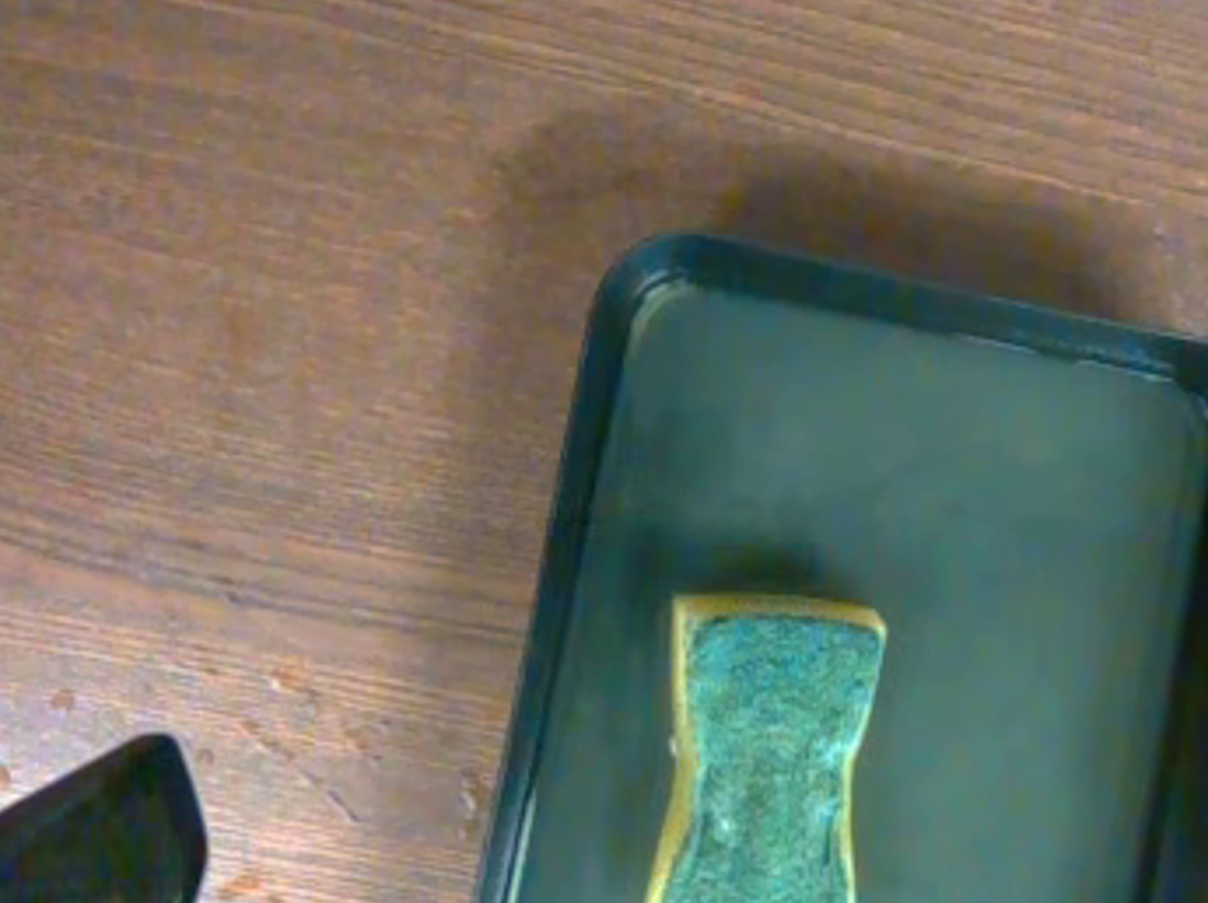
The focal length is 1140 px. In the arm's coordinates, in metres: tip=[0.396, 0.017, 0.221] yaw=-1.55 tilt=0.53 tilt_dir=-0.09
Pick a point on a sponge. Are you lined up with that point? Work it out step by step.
Sponge: at (775, 656)
Going straight down, the gripper lands at: (712, 569)
Error right in the image ≈ 0.017 m
Error up in the image ≈ -0.020 m
Image right, in the arm's axes = (cos(yaw), sin(yaw)) = (cos(-1.55), sin(-1.55)) = (0.021, -1.000)
Image up, in the arm's axes = (-sin(yaw), cos(yaw)) = (1.000, 0.021)
Move = error right * image right + error up * image up = 0.017 * (0.021, -1.000) + (-0.020) * (1.000, 0.021) = (-0.020, -0.017) m
New position = tip + move = (0.396, 0.017) + (-0.020, -0.017) = (0.376, 0.000) m
Distance to move = sqrt((-0.020)^2 + (-0.017)^2) = 0.026 m
Lined up (within 0.02 m)? 0.026 >= 0.02, so no
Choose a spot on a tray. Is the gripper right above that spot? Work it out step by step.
Tray: at (961, 460)
Going straight down, the gripper lands at: (712, 569)
Error right in the image ≈ 0.072 m
Error up in the image ≈ 0.032 m
Image right, in the arm's axes = (cos(yaw), sin(yaw)) = (cos(-1.55), sin(-1.55)) = (0.021, -1.000)
Image up, in the arm's axes = (-sin(yaw), cos(yaw)) = (1.000, 0.021)
Move = error right * image right + error up * image up = 0.072 * (0.021, -1.000) + 0.032 * (1.000, 0.021) = (0.034, -0.071) m
New position = tip + move = (0.396, 0.017) + (0.034, -0.071) = (0.430, -0.054) m
Distance to move = sqrt(0.034^2 + (-0.071)^2) = 0.079 m
Lined up (within 0.02 m)? 0.079 >= 0.02, so no
